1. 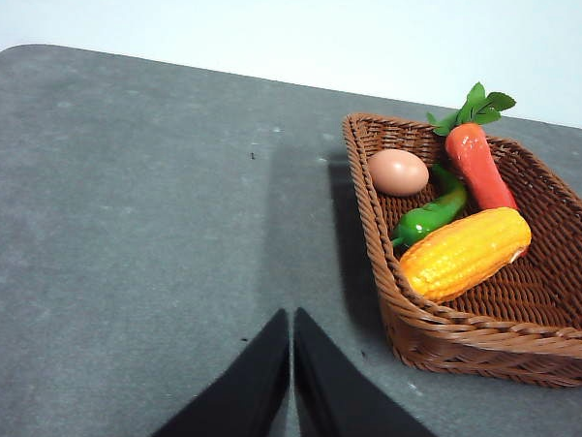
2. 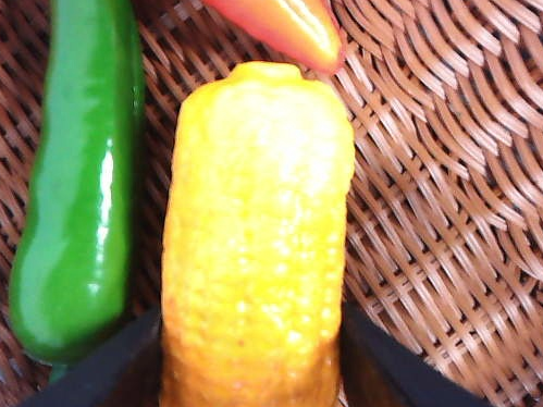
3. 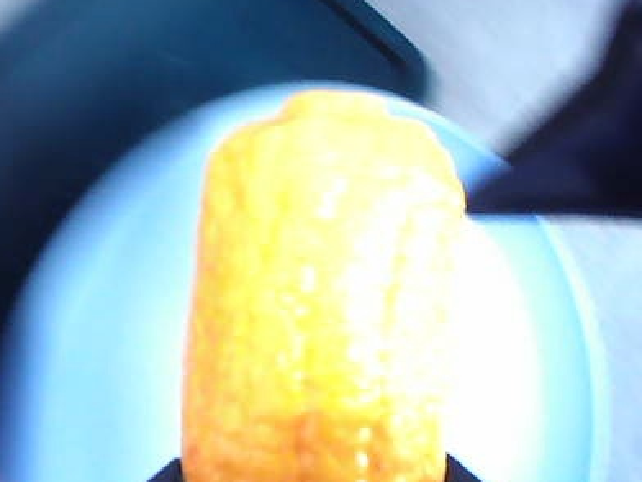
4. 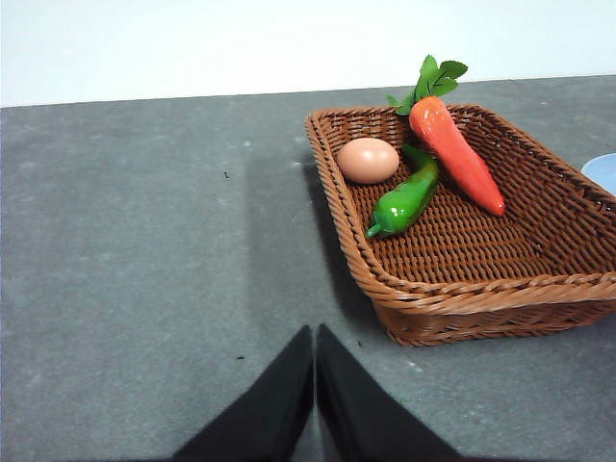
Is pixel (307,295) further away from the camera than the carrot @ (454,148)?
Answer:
no
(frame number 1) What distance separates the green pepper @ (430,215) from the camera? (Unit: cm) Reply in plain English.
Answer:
The camera is 34.9 cm from the green pepper @ (430,215).
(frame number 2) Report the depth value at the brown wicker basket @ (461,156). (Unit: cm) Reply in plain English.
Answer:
The depth is 14.6 cm.
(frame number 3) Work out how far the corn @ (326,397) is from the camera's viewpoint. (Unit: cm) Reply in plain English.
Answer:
Roughly 9.1 cm.
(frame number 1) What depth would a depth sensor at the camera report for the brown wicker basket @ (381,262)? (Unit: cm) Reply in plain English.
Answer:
It's roughly 24.7 cm from the lens.
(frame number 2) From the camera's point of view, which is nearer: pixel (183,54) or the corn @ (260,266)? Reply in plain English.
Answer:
the corn @ (260,266)
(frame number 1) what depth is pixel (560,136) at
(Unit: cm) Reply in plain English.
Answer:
That's 74.1 cm.
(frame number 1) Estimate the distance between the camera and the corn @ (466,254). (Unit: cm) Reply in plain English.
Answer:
Its depth is about 29.2 cm.
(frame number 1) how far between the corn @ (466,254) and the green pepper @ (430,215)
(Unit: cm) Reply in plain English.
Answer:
6.2 cm
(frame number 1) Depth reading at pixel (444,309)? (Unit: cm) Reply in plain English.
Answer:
The camera is 21.9 cm from pixel (444,309).
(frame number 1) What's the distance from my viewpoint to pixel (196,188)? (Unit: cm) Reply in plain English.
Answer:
40.5 cm or so.
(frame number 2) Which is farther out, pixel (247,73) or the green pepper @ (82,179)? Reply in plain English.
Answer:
My answer is the green pepper @ (82,179).
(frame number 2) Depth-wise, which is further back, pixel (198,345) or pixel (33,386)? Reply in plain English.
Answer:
I'd go with pixel (33,386).
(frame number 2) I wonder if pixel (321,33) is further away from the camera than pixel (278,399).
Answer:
yes
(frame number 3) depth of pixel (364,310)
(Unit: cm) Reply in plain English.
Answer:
Looks like 9.4 cm.
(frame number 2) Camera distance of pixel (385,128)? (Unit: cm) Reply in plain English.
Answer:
It's 15.2 cm away.
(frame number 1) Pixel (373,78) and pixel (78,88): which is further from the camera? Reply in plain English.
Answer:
Farther: pixel (373,78)
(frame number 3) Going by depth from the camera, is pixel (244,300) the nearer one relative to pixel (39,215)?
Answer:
yes
